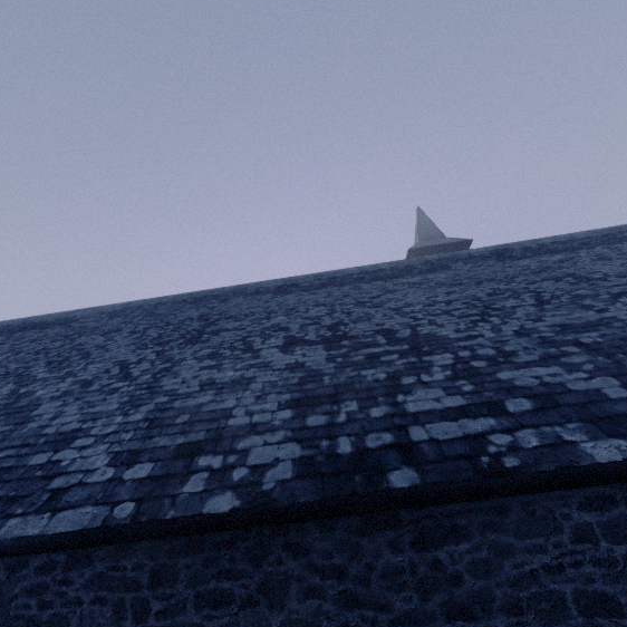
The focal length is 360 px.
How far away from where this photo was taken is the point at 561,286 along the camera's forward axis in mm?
8254

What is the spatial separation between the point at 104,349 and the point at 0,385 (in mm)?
2030

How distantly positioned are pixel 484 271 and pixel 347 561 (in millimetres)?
8971

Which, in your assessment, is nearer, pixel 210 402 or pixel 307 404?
pixel 307 404

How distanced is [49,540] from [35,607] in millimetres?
693

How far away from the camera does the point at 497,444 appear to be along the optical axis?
13.5 ft

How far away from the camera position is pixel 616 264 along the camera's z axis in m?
8.88

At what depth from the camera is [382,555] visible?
12.3ft

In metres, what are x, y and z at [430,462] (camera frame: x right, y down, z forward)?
(1.33, 1.69, 4.04)

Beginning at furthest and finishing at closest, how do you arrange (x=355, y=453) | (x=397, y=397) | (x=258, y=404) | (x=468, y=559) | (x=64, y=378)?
(x=64, y=378), (x=258, y=404), (x=397, y=397), (x=355, y=453), (x=468, y=559)

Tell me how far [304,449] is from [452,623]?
87.7 inches

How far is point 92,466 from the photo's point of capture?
5.02m

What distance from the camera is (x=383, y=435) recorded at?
4572mm

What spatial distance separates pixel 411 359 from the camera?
6.15 metres

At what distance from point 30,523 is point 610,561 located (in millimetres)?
6218

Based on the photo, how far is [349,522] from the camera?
3.90 m

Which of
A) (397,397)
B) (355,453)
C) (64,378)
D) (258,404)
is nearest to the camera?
(355,453)

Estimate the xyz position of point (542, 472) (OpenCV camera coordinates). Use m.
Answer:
(2.36, 1.64, 3.65)

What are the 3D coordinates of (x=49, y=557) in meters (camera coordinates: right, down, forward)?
(-2.97, 2.75, 4.18)

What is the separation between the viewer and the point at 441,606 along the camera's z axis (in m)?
3.53

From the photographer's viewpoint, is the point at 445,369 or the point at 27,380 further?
the point at 27,380

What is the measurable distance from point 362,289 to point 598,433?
23.2ft
